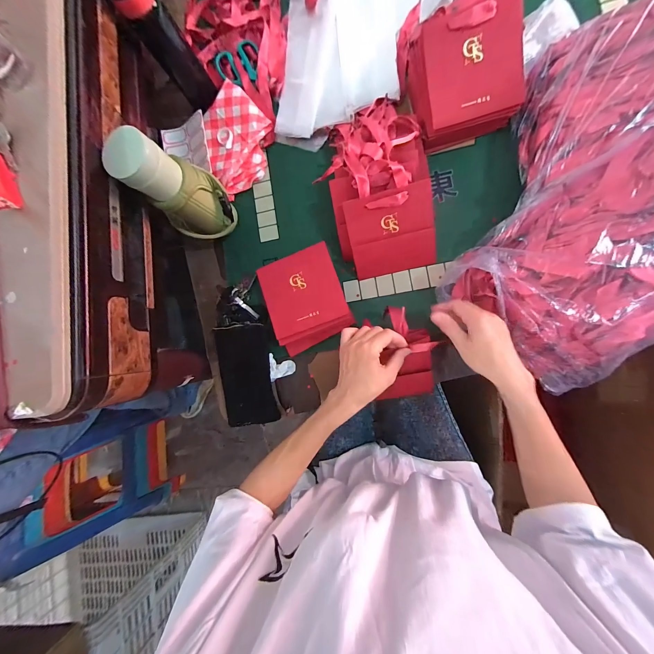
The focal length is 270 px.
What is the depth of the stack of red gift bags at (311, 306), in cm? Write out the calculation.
Edge pixels: (287, 256), (320, 342)
Actual span ≈ 17.0 cm
Span in the image = √((320 - 287)² + (342 - 256)²) = 92 px
Distance from the camera = focal length × actual span / span in the image = 270 × 17.0 / 92 = 49.9 cm
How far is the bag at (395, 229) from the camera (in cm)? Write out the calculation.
Edge pixels: (348, 238), (434, 218)
Actual span ≈ 14.9 cm
Span in the image = √((434 - 348)² + (238 - 218)²) = 88 px
Distance from the camera = focal length × actual span / span in the image = 270 × 14.9 / 88 = 45.7 cm
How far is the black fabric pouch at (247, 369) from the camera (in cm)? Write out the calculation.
Edge pixels: (239, 324), (255, 424)
Actual span ≈ 19.1 cm
Span in the image = √((255 - 239)² + (424 - 324)²) = 101 px
Distance from the camera = focal length × actual span / span in the image = 270 × 19.1 / 101 = 51.1 cm
